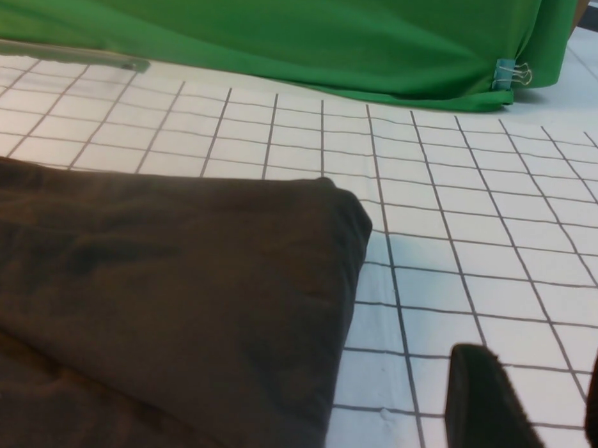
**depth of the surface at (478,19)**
About 596 mm.

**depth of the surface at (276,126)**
About 544 mm.

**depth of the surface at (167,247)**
About 319 mm.

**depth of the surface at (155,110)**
About 544 mm.

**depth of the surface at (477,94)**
About 629 mm.

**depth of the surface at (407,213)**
About 448 mm.

